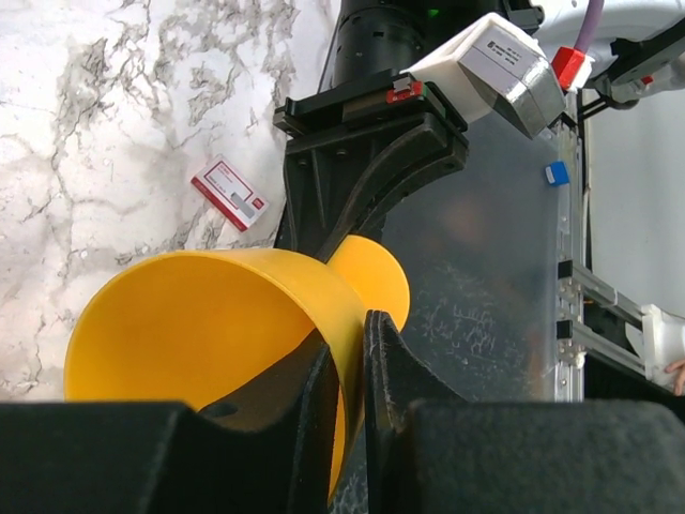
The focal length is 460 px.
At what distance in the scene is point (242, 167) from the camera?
1.584 ft

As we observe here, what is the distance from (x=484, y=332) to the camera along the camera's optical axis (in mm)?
639

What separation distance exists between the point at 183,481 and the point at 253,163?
0.474m

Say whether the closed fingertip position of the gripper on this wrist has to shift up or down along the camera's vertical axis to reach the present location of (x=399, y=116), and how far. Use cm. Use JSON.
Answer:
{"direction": "up", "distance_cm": 9.4}

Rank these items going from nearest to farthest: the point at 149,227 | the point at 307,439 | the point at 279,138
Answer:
1. the point at 307,439
2. the point at 149,227
3. the point at 279,138

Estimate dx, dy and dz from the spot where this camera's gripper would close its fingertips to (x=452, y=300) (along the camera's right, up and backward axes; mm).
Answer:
(144, -38, -465)

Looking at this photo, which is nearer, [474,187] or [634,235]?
[474,187]

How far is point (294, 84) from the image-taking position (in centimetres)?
54.6

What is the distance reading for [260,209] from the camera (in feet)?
1.530

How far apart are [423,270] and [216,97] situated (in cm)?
31.5

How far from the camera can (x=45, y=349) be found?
354 millimetres

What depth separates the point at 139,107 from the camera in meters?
0.436

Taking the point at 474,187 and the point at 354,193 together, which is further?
the point at 474,187

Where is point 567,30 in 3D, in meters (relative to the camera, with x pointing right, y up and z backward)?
(0.171, 0.172, -0.340)

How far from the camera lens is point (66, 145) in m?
0.394

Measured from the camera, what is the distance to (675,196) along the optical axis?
2.126m

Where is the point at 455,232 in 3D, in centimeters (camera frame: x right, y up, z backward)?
(16.1, 3.4, -64.9)

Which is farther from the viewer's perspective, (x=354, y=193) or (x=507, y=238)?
(x=507, y=238)

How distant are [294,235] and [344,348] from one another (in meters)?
0.170

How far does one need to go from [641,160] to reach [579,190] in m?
1.838

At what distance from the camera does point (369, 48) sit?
10.54 inches

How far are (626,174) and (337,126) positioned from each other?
263.1cm

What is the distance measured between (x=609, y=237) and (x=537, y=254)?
1.931 meters

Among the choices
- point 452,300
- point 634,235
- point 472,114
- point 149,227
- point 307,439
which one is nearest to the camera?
point 307,439

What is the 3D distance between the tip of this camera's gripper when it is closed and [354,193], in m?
0.124

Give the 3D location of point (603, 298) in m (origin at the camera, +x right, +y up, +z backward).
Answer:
(0.484, -0.076, -0.824)

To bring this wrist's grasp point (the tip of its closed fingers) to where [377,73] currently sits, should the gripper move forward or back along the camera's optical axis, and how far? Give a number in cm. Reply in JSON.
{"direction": "forward", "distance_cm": 11.3}
